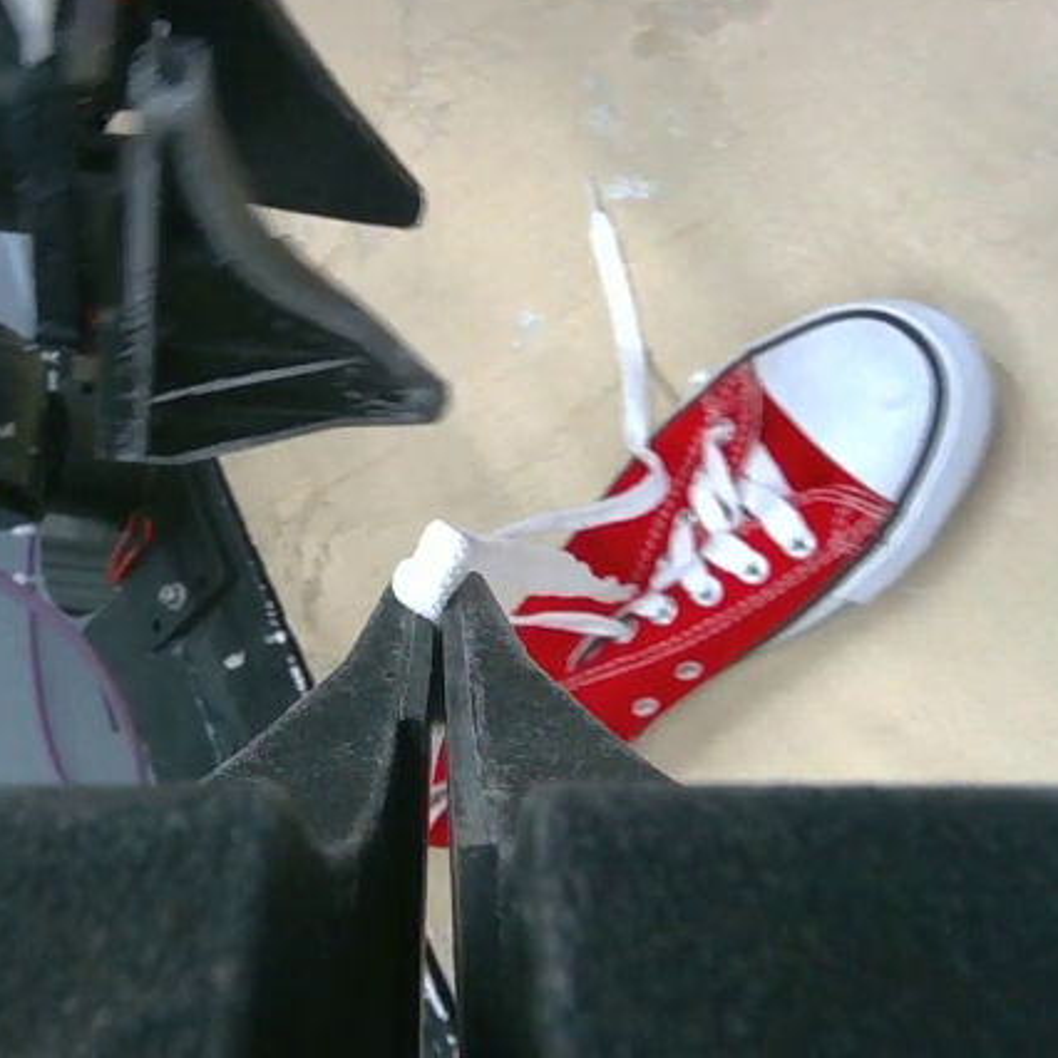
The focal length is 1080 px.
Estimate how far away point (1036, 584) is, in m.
0.324
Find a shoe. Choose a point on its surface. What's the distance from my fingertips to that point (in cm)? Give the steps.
Where the fingertips would meet: at (438, 590), depth ≈ 15.0 cm
Shoe: at (805, 473), depth ≈ 32.8 cm
Ahead = object depth - fingertip depth = 32.8 - 15.0 = 17.8 cm
Right of the fingertips ≈ 11.0 cm
Down from the fingertips ≈ -1.7 cm
Total distance = √(ahead² + right² + down²) = √(17.8² + 11.0² + (-1.7)²) = 21.0 cm
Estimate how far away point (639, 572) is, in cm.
37.0
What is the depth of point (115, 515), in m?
0.567
